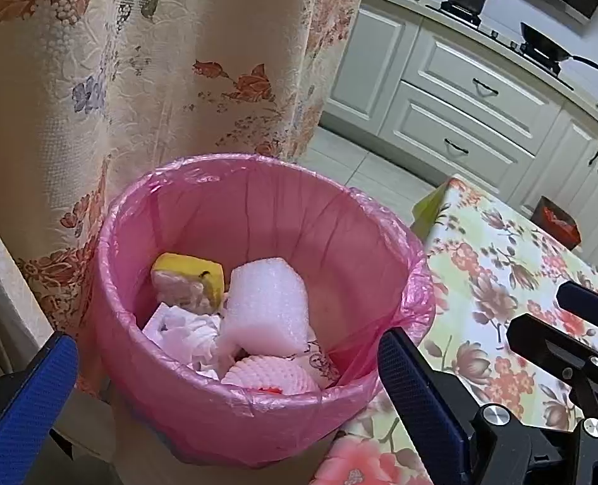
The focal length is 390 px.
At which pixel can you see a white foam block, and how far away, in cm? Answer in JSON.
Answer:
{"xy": [268, 303], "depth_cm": 32.3}

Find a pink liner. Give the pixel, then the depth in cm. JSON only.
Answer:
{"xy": [164, 218], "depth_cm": 32.7}

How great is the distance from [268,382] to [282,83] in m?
0.280

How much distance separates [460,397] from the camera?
0.088m

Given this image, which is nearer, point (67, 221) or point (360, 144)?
point (67, 221)

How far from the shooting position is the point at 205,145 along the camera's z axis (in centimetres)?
38.2

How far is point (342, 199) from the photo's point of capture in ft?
1.155

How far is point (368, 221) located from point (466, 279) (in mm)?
183

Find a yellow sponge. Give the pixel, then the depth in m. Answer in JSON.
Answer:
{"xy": [189, 275], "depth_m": 0.333}

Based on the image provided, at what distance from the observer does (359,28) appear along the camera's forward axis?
1583 millimetres

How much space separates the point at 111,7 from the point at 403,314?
26.1cm

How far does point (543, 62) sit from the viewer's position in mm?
1463

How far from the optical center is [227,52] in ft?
1.043

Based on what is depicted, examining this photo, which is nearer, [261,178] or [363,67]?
[261,178]

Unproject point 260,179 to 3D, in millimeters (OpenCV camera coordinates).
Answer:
(-35, -59, 357)

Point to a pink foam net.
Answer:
[272, 372]

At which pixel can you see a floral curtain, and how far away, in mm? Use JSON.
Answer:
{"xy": [126, 3], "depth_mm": 195}

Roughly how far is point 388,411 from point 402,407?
0.212m

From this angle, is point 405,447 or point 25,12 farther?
point 405,447

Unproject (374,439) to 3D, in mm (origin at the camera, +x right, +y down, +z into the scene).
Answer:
(63, 150, 269)

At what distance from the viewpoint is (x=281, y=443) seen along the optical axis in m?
0.196

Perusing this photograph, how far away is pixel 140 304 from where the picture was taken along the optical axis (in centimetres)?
33.4
